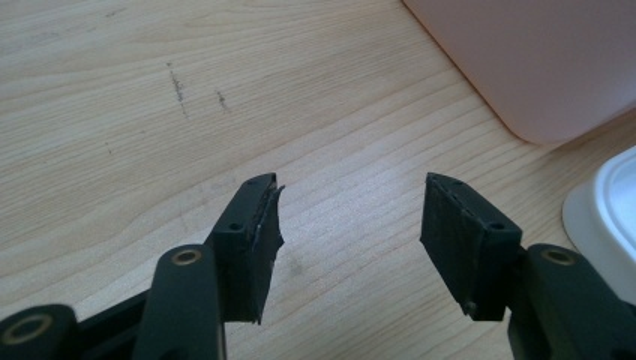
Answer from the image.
Judging by eye, the point at <215, 309> is 54 mm from the camera.
Seen from the camera, the point at <20, 185> lies at a depth of 162 mm.
The 3D distance between the point at <462, 251> and the point at <71, 105> comes to 209 mm.
Measured from the camera, the point at <462, 251> is 79 mm away.
The point at <24, 221> appears at a camera distance of 156 mm.
The straight-line distance between the point at <20, 185> and the point at <84, 209> is 37 mm.
The point at <132, 210> sits 159 mm from the camera.
From the viewpoint of this photo, the point at <84, 209> is 159 mm away.
